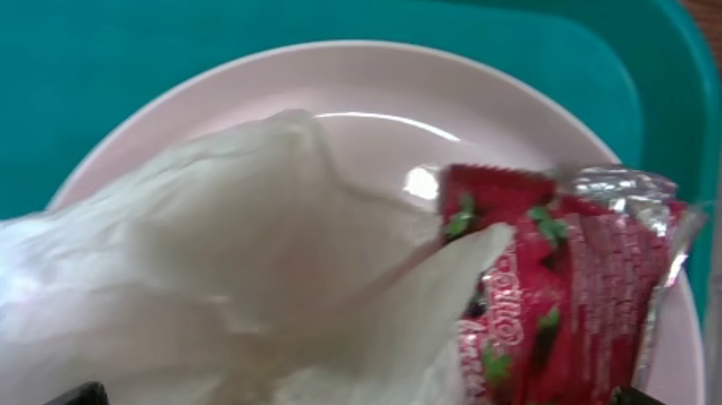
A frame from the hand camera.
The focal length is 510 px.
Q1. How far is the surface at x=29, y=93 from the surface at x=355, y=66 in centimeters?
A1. Approx. 9.6 centimeters.

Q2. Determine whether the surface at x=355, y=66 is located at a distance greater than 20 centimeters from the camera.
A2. No.

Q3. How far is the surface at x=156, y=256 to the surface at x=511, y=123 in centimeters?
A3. Approx. 10.0 centimeters.

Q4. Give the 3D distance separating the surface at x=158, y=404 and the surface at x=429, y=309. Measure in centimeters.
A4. Approx. 7.9 centimeters.

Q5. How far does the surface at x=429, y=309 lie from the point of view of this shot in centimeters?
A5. Approx. 13.4 centimeters.

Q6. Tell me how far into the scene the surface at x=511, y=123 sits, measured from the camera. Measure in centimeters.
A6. Approx. 13.6 centimeters.

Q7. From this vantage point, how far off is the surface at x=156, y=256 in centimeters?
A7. Approx. 13.4 centimeters.

